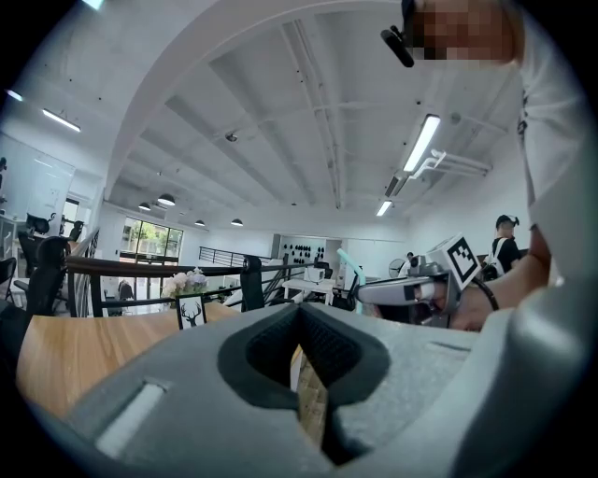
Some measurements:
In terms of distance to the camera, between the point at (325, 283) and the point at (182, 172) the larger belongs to the point at (182, 172).
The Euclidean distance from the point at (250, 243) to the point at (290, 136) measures 15.6 ft.
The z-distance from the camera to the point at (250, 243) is 20.4 ft.
